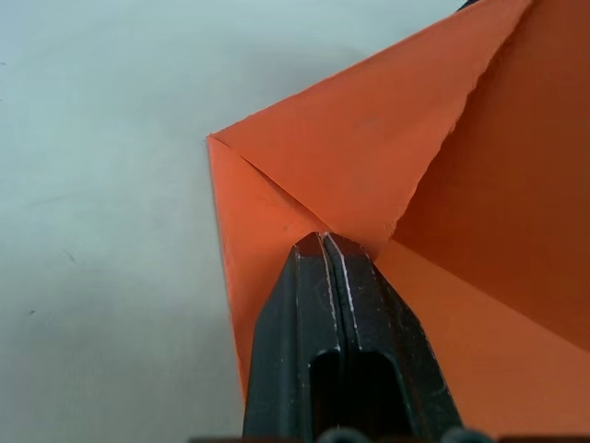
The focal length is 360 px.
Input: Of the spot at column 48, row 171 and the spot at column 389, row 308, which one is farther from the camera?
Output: spot at column 48, row 171
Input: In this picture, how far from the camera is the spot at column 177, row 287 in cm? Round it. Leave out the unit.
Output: 10
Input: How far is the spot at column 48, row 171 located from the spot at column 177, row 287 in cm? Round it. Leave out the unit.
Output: 5
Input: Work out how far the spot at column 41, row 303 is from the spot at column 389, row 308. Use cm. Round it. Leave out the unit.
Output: 8
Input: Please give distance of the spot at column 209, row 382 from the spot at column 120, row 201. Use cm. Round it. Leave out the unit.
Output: 6
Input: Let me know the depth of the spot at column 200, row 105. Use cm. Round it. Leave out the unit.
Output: 13
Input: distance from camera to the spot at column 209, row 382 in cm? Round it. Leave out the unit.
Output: 9
